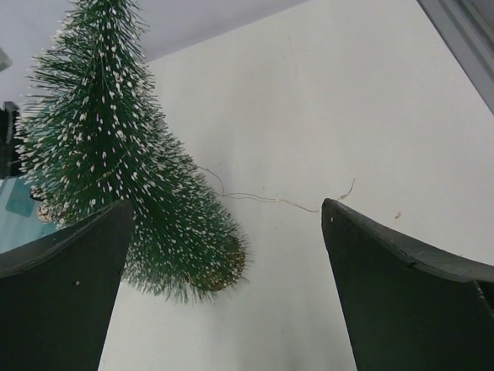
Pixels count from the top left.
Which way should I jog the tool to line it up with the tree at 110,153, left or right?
Left, I think.

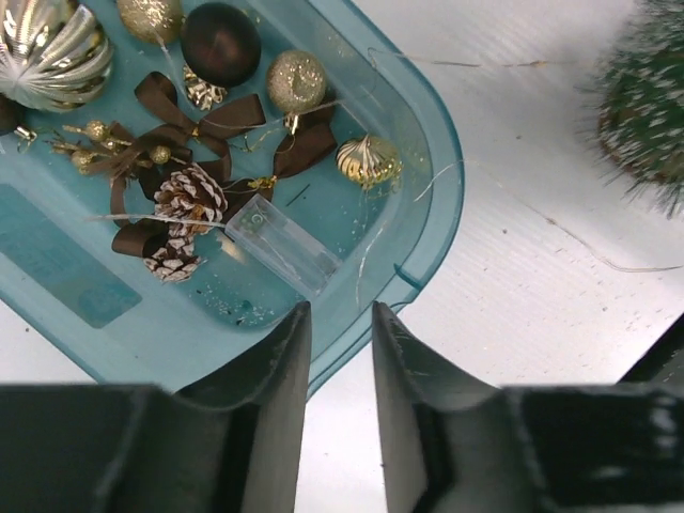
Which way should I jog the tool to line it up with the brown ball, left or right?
Left, I think.

